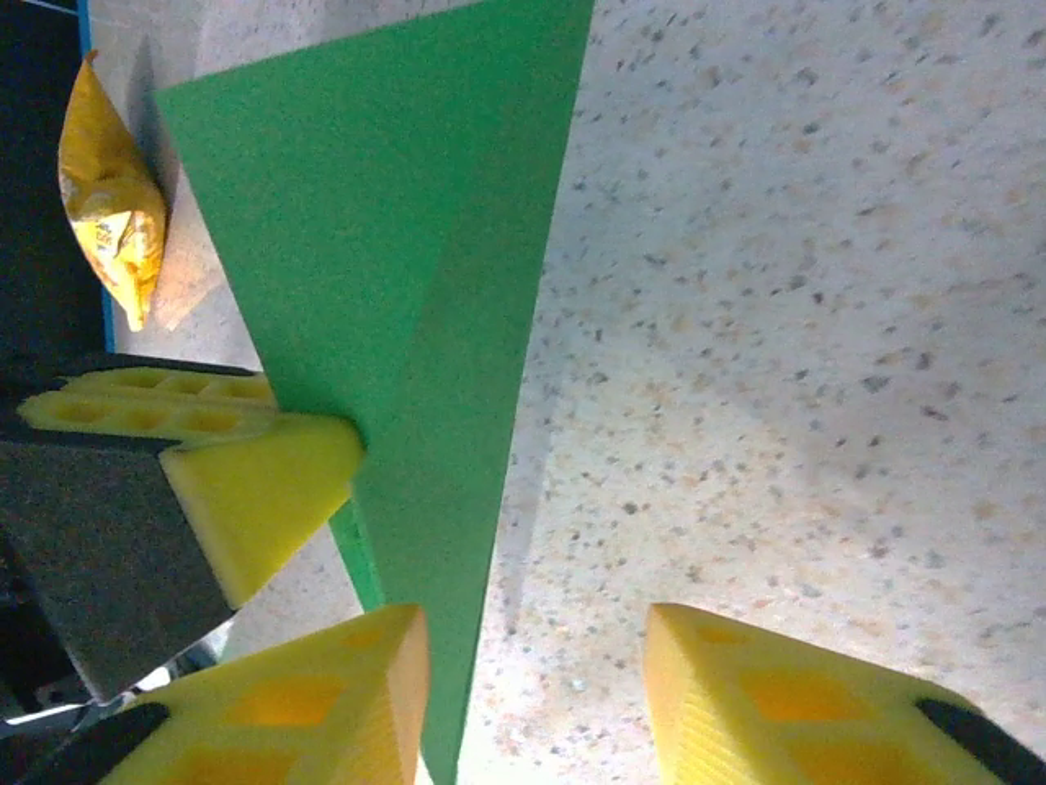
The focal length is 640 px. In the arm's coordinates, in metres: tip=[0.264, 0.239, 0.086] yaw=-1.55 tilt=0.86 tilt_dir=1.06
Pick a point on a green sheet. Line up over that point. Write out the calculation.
Green sheet: pixel (376, 170)
Where the gripper would land: (771, 530)
Offset right in the image ≈ -0.036 m
Offset up in the image ≈ 0.075 m
Image right, in the arm's axes = (cos(yaw), sin(yaw)) = (cos(-1.55), sin(-1.55)) = (0.021, -1.000)
Image up, in the arm's axes = (-sin(yaw), cos(yaw)) = (1.000, 0.021)
Move = offset right · image right + offset up · image up = -0.036 · (0.021, -1.000) + 0.075 · (1.000, 0.021) = (0.074, 0.038) m
Target = tip + move = (0.264, 0.239) + (0.074, 0.038) = (0.338, 0.277) m
Distance to move = √(0.074² + 0.038²) = 0.083 m
Lined up before the move (within 0.02 m)? 0.083 ≥ 0.02, so no
